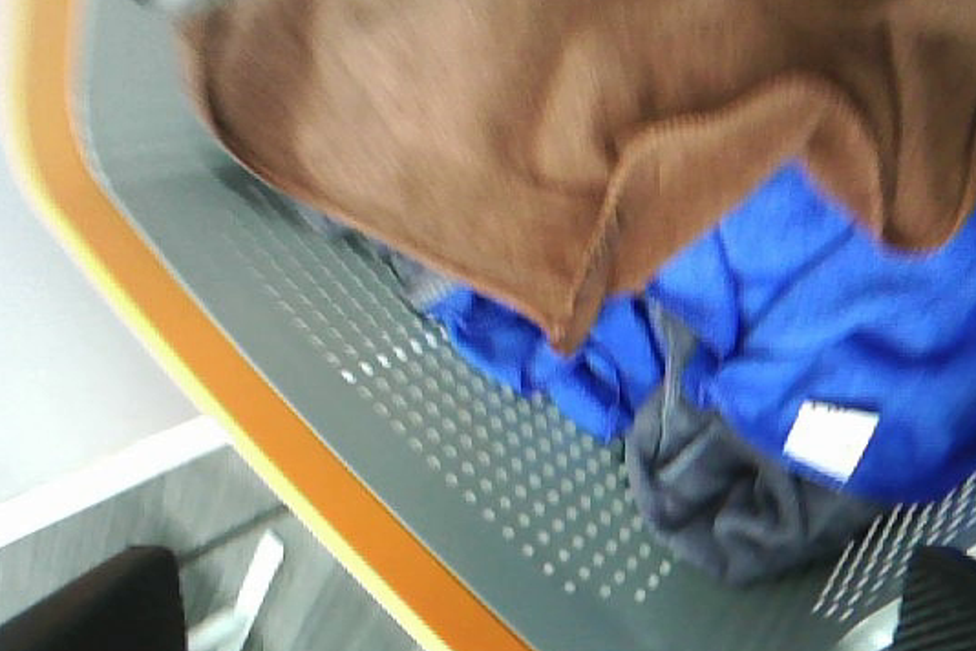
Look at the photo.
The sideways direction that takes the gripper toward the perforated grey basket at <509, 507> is left.
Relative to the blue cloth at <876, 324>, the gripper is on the left.
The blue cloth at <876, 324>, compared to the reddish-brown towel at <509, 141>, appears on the right side in the image.
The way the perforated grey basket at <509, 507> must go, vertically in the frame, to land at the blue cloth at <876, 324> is up.
